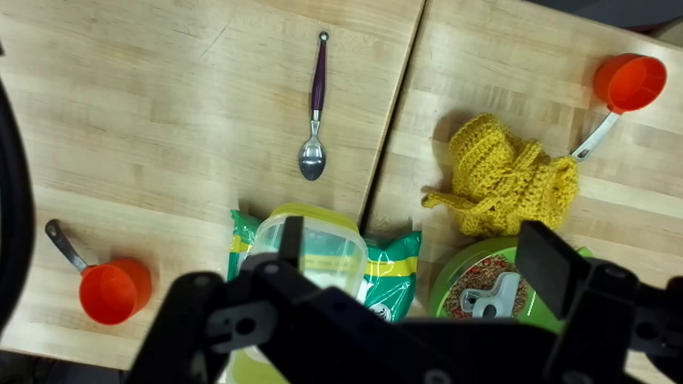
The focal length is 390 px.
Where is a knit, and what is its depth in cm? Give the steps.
Pixel: (515, 185)
Opposite edges: (450, 159), (563, 219)
Apparent span = √((563 - 450)² + (219 - 159)²) = 128 px
Real span ≈ 14.5 cm
Distance = focal length × real span / apparent span = 390 × 14.5 / 128 = 44.2 cm
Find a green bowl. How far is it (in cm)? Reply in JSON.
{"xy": [537, 315], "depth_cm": 53.1}
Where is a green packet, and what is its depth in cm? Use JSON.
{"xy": [392, 252], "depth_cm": 46.8}
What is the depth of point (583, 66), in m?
0.479
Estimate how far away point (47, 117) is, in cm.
44.3
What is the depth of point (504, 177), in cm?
42.6
